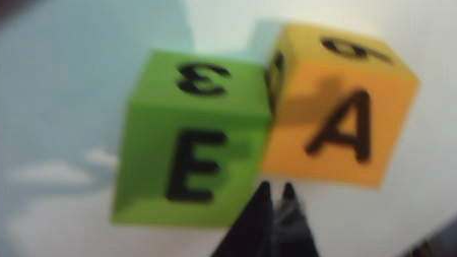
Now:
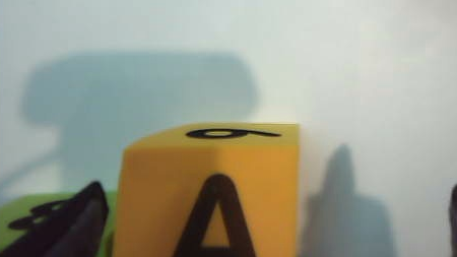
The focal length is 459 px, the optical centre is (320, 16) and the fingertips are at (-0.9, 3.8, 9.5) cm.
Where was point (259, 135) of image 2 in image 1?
[379, 61]
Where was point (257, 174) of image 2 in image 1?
[384, 92]
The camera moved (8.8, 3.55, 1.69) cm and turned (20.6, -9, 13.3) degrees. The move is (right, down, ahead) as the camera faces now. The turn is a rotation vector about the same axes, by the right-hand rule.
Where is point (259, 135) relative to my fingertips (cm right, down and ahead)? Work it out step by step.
In image 1: (379, 61)
Lens distortion: small
Corrected for the turn = (379, 61) rotated by (-20.6, 9, -13.3) degrees = (496, 219)
Parallax in x = 496 − 259 = 237 px
Pixels from centre = 496 − 320 = 176 px
Depth = (focal length × move right − pixels from centre × move ahead) ÷ parallax = (459 × 8.8 − 176 × 1.69) ÷ 237 = (4039.2 − 297.44) ÷ 237 = 3741.76 ÷ 237 = 15.8 cm
Right of the camera = (x − centre x) × depth ÷ focal length = (259 − 320) × 15.8 ÷ 459 = -2.1 cm
Down from the camera = (y − centre y) × depth ÷ focal length = (135 − 16) × 15.8 ÷ 459 = 4.1 cm
From the fingertips = (right, down, depth) − fingertips = (-2.1, 4.1, 15.8) − (-0.9, 3.8, 9.5) = (-1.2, 0.3, 6.3) cm
Between the fingers? no
